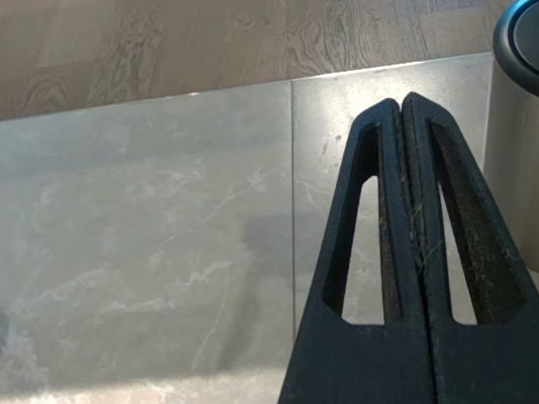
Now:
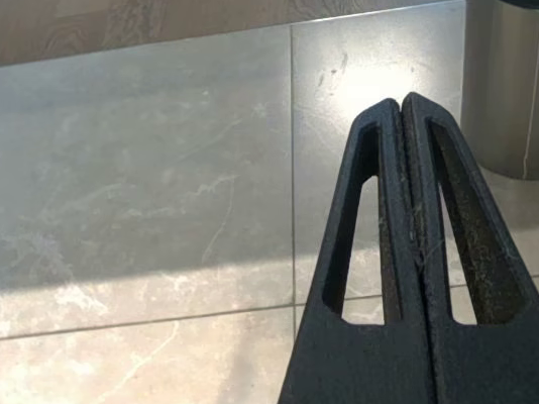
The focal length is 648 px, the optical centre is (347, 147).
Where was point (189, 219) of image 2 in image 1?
[178, 315]
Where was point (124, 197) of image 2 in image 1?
[107, 286]
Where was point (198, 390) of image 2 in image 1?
out of view
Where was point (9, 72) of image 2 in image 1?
out of view
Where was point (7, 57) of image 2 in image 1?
out of view
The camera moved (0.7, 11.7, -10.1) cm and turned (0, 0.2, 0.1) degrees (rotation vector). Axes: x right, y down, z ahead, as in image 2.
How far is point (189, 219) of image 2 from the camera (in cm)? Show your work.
Same point in image 1: (178, 315)
Lens distortion: small
With the camera's turn undone = (178, 315) rotated by (0, -0.2, -0.1) degrees = (176, 315)
Disparity in y = 315 - 219 = 96 px
Pixels from centre = 315 - 147 = 168 px
Depth = (focal length * move down - pixels from centre * move ahead) / disparity = (648 * 11.7 - 168 * (-10.1)) / 96 = (7581.6 - (-1696.8)) / 96 = 9278.4 / 96 = 96.6 cm
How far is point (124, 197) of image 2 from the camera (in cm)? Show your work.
Same point in image 1: (107, 286)
Lens distortion: small
With the camera's turn undone = (107, 286) rotated by (0, -0.2, -0.1) degrees = (105, 287)
Disparity in y = 287 - 197 = 90 px
Pixels from centre = 287 - 147 = 140 px
Depth = (focal length * move down - pixels from centre * move ahead) / disparity = (648 * 11.7 - 140 * (-10.1)) / 90 = (7581.6 - (-1414)) / 90 = 8995.6 / 90 = 100.0 cm
